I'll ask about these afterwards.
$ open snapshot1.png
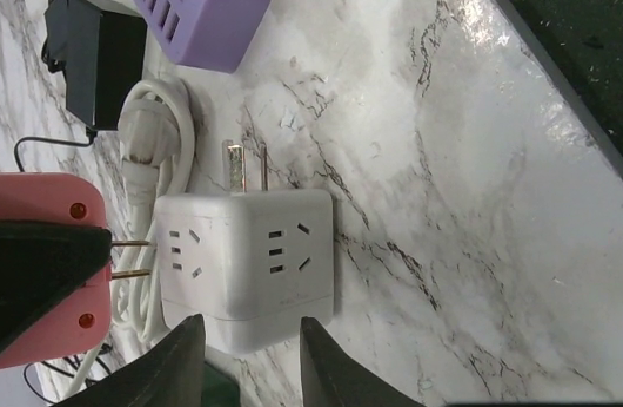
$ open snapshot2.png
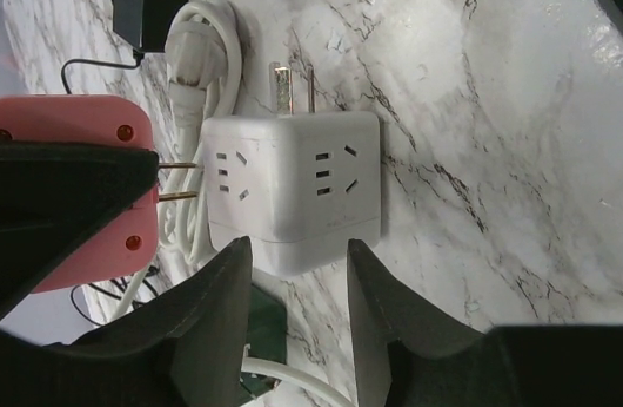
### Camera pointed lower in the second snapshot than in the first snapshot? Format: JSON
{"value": "yes"}

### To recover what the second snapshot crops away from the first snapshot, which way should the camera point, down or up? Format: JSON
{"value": "up"}

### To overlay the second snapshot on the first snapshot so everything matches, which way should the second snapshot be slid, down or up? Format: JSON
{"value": "down"}

